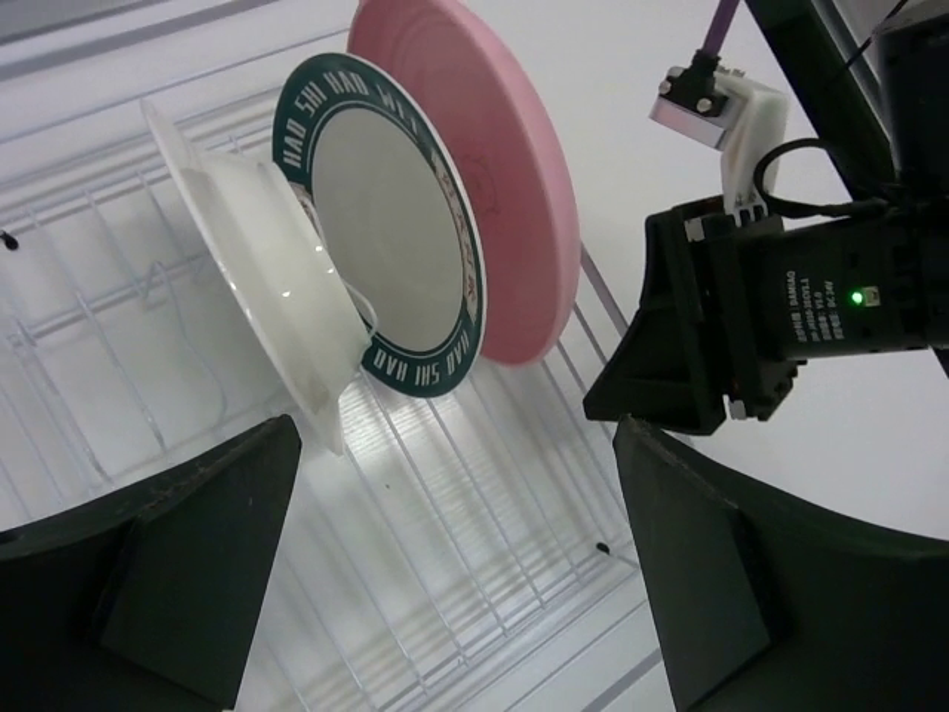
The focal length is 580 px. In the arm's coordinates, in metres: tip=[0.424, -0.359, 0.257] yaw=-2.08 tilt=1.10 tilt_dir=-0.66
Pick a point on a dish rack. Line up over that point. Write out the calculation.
Dish rack: at (439, 556)
Where the gripper would land: (364, 458)
Error right in the picture ~ 0.050 m
Error up in the picture ~ -0.064 m
Picture right, in the arm's axes = (cos(yaw), sin(yaw)) = (cos(-2.08), sin(-2.08)) = (-0.487, -0.873)
Picture up, in the arm's axes = (-sin(yaw), cos(yaw)) = (0.873, -0.487)
Move = error right * picture right + error up * picture up = 0.050 * (-0.487, -0.873) + (-0.064) * (0.873, -0.487) = (-0.080, -0.012) m
Target = tip + move = (0.424, -0.359) + (-0.080, -0.012) = (0.344, -0.371) m
Length of the move = sqrt((-0.080)**2 + (-0.012)**2) = 0.081 m
Lined up already (within 0.02 m)? 0.081 >= 0.02, so no
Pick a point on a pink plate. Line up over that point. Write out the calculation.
Pink plate: at (450, 60)
Where the gripper would land: (364, 458)
Error right in the picture ~ 0.012 m
Error up in the picture ~ 0.155 m
Picture right, in the arm's axes = (cos(yaw), sin(yaw)) = (cos(-2.08), sin(-2.08)) = (-0.487, -0.873)
Picture up, in the arm's axes = (-sin(yaw), cos(yaw)) = (0.873, -0.487)
Move = error right * picture right + error up * picture up = 0.012 * (-0.487, -0.873) + 0.155 * (0.873, -0.487) = (0.129, -0.086) m
Target = tip + move = (0.424, -0.359) + (0.129, -0.086) = (0.553, -0.445) m
Length of the move = sqrt(0.129**2 + (-0.086)**2) = 0.155 m
Lined up already (within 0.02 m)? 0.155 >= 0.02, so no
